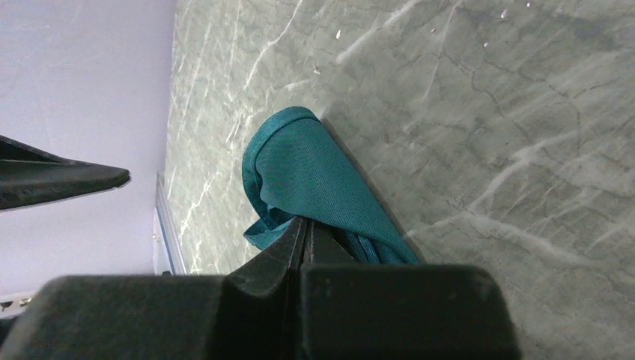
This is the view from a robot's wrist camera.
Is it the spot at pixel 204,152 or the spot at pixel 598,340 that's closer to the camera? spot at pixel 598,340
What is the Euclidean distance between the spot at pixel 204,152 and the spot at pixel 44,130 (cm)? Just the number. 26.1
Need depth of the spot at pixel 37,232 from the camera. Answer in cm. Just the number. 51.0
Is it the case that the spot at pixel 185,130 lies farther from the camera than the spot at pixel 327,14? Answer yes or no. yes
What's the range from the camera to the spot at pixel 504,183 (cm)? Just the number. 8.7
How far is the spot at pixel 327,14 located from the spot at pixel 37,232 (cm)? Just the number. 60.6
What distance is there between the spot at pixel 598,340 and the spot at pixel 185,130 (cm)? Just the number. 38.5
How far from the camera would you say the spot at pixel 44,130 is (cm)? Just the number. 41.2
